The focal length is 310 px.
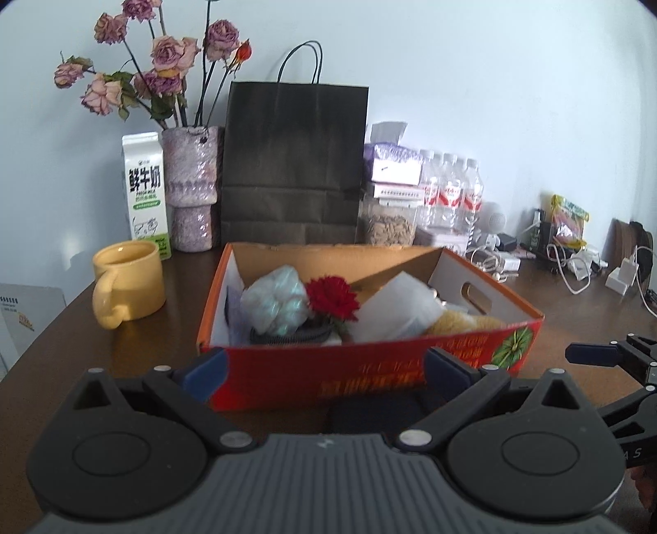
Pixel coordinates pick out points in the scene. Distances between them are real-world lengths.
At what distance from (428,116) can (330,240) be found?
369 mm

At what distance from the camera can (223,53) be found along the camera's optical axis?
0.372m

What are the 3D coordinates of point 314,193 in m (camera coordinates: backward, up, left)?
(-0.544, 0.147, 0.022)

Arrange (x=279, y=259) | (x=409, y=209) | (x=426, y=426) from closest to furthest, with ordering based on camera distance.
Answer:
1. (x=426, y=426)
2. (x=279, y=259)
3. (x=409, y=209)

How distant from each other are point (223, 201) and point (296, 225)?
0.144m

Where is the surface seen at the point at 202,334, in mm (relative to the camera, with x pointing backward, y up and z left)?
(-206, -43, 89)

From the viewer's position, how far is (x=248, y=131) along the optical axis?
0.490m

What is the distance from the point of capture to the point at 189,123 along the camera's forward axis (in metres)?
0.512

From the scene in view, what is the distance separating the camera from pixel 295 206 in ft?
1.803

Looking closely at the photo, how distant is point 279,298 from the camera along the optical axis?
26.9 cm

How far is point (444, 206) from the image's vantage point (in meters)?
0.643

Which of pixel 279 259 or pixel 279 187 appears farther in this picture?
pixel 279 187

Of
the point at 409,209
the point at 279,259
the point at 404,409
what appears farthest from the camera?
the point at 409,209

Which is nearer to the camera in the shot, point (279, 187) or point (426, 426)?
point (426, 426)

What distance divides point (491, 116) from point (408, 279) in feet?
1.994

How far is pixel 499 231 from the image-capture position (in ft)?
2.219

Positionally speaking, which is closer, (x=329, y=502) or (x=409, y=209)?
(x=329, y=502)

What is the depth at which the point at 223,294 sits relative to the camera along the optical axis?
0.293 meters

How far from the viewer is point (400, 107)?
1.934 feet

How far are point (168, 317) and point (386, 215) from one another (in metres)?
0.415

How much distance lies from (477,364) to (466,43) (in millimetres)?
728

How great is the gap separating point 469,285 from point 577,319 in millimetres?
249

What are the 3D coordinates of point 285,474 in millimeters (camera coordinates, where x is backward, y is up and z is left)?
(-48, -37, 8)
